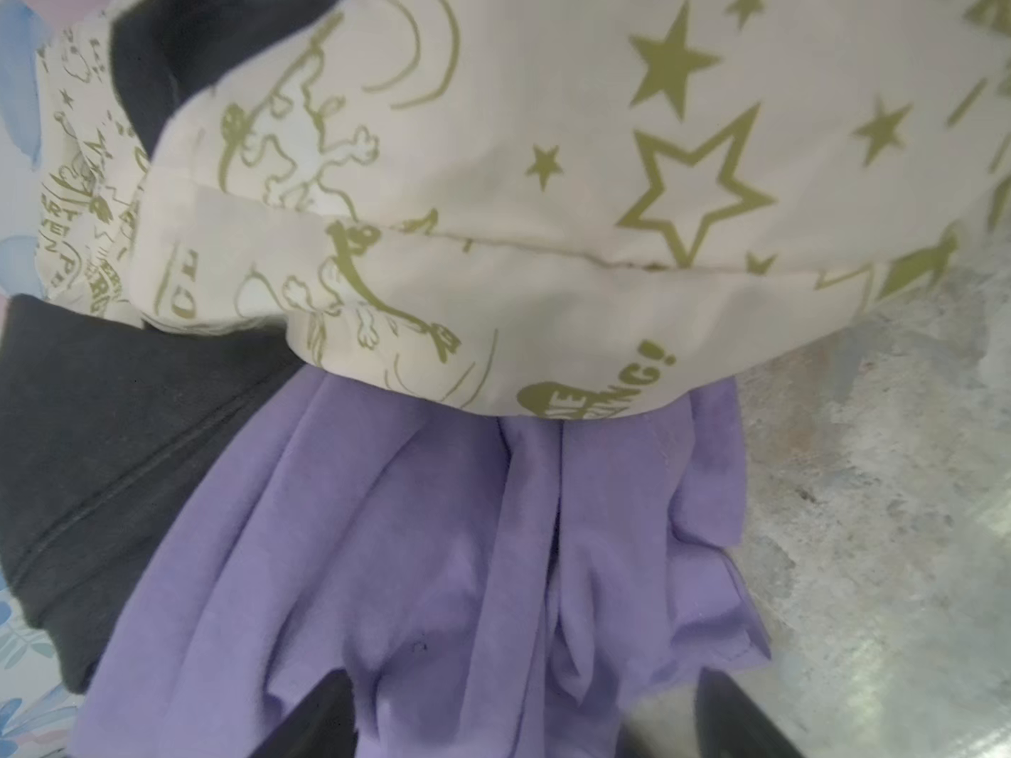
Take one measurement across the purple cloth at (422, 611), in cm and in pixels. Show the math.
Physical size: about 19.0 cm
Edge pixels: (128, 603), (759, 621)
Size in pixels = sqrt((759 - 128)^2 + (621 - 603)^2) = 631 px
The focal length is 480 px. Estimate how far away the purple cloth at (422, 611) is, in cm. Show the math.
Depth = focal length * physical size / size in pixels = 480 * 19.0 / 631 = 14.5 cm
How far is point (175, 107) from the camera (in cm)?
12.8
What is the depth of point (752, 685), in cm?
16.8
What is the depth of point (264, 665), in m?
0.13
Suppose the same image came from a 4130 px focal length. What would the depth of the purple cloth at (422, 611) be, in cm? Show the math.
Depth = focal length * physical size / size in pixels = 4130 * 19.0 / 631 = 124.4 cm
